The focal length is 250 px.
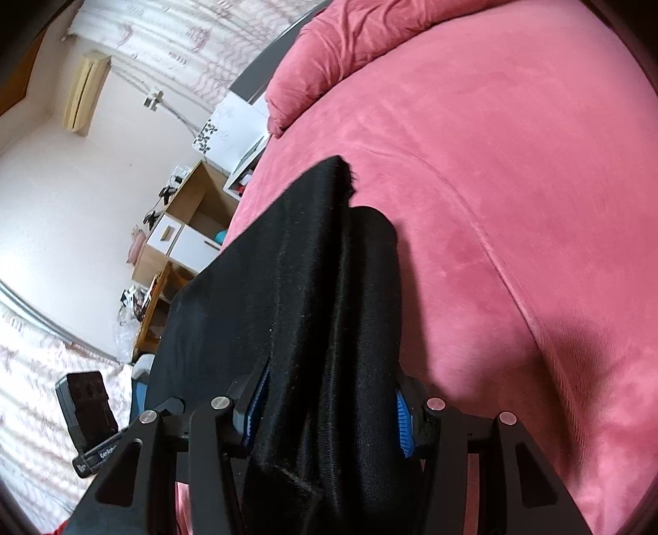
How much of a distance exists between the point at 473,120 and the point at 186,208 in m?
2.135

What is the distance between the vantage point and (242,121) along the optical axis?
57.37 inches

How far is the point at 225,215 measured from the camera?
7.337 ft

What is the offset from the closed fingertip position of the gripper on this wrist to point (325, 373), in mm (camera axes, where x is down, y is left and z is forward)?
(-3, 2, -33)

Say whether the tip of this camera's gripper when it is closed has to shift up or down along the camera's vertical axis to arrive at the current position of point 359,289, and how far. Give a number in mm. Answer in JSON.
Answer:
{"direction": "up", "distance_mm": 36}

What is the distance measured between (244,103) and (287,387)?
1897mm

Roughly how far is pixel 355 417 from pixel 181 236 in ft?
5.596

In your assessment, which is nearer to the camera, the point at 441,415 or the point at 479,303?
the point at 441,415

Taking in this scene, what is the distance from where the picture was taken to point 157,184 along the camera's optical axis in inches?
72.63

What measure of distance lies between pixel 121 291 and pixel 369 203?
2.000 meters

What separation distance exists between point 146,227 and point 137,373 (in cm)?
133.2

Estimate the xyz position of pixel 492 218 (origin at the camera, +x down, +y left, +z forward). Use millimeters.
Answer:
(-44, -103, 131)

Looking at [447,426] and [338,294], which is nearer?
[447,426]

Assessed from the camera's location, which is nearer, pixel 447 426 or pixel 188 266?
pixel 447 426

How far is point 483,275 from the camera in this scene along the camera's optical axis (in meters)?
0.122

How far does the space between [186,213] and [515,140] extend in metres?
2.171

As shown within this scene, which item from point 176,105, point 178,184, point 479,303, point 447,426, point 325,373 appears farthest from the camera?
point 178,184

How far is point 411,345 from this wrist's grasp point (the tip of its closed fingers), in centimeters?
4.7

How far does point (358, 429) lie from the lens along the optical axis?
82 millimetres

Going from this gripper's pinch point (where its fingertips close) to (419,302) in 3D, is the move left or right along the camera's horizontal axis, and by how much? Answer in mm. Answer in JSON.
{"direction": "right", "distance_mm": 54}

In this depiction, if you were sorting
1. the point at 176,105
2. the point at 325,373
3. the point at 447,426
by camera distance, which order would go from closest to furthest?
the point at 447,426
the point at 325,373
the point at 176,105

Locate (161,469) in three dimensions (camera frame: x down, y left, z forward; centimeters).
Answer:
(5.2, 4.8, 4.7)

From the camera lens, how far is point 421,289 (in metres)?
0.148

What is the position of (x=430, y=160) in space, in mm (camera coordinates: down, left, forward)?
(-114, -92, 194)

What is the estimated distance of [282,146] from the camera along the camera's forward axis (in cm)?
69.4

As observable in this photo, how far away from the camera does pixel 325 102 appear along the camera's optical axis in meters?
0.640

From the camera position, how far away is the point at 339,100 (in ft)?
1.749
